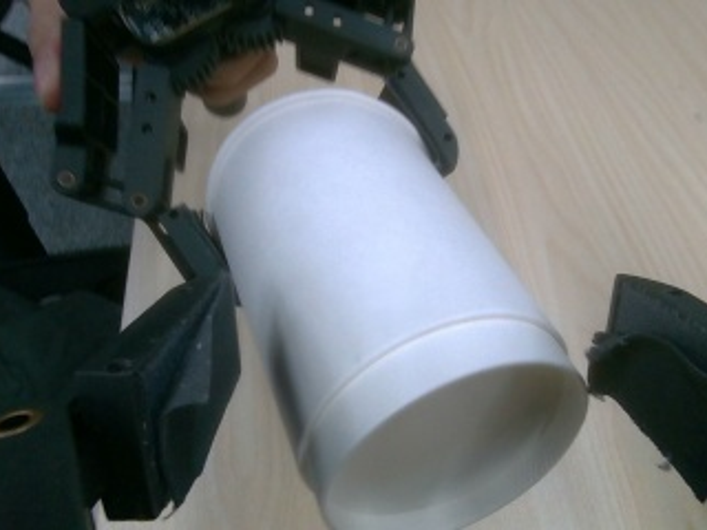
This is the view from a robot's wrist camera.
### How far does the spot at (387, 281) lie from the point of view of this shot?
Roughly 0.106 m.

### When you look at this picture and think about how far things are from the camera, which would you say is nearer, the spot at (498, 32) or the cup at (374, 299)?
The cup at (374, 299).

### What depth would a depth sensor at the camera report for the spot at (652, 151)?
Close to 0.305 m.

### Distance of the spot at (290, 361) from the lens?
Roughly 0.110 m.

### Give me the range from the camera to the spot at (325, 263).
The depth is 0.114 m.

### Which lies at a shorter distance from the camera: the spot at (440, 164) or the spot at (438, 299)?
I'd say the spot at (438, 299).

